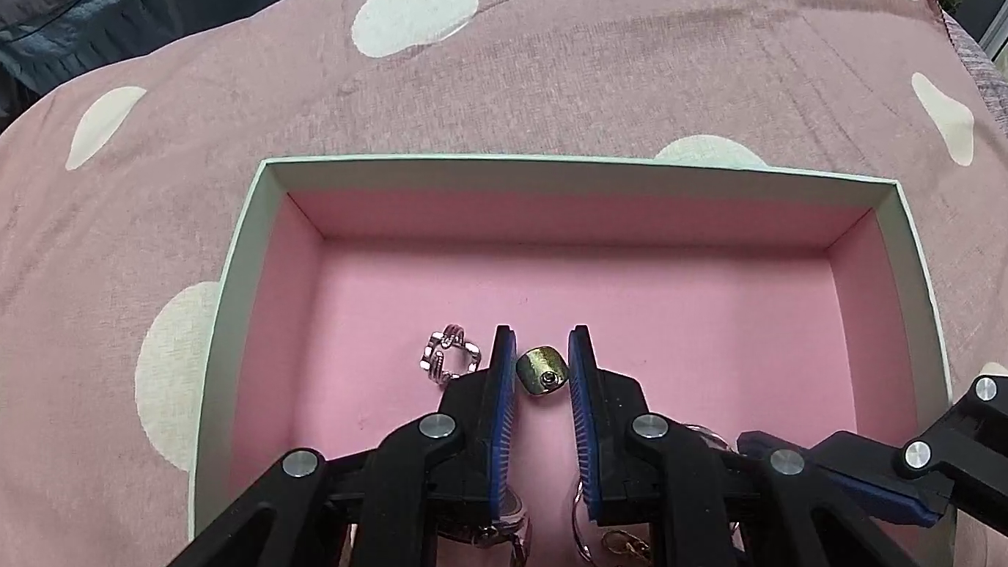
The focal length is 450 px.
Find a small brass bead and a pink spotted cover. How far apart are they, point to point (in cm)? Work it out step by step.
Small brass bead: pixel (543, 371), depth ≈ 12.7 cm
Pink spotted cover: pixel (614, 43), depth ≈ 19.6 cm
Difference in the image plane ≈ 13.1 cm
Depth difference = 19.6 - 12.7 = 6.9 cm
Straight-line distance = √(difference in the image plane² + depth difference²) = √(13.1² + 6.9²) = 14.8 cm
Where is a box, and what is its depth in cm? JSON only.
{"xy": [232, 307], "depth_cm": 9.5}
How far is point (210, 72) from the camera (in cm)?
18.7
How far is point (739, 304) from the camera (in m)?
0.145
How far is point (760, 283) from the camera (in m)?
0.148
